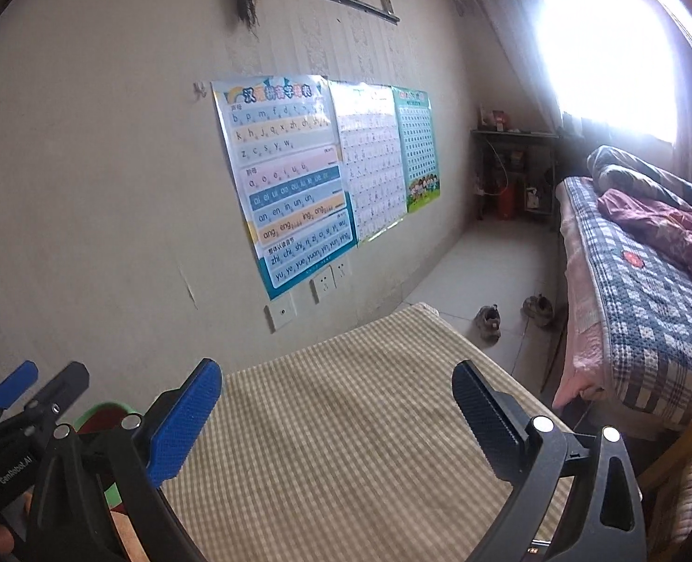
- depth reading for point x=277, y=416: 357 mm
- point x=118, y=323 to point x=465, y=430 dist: 639 mm
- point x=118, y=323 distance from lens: 446 mm
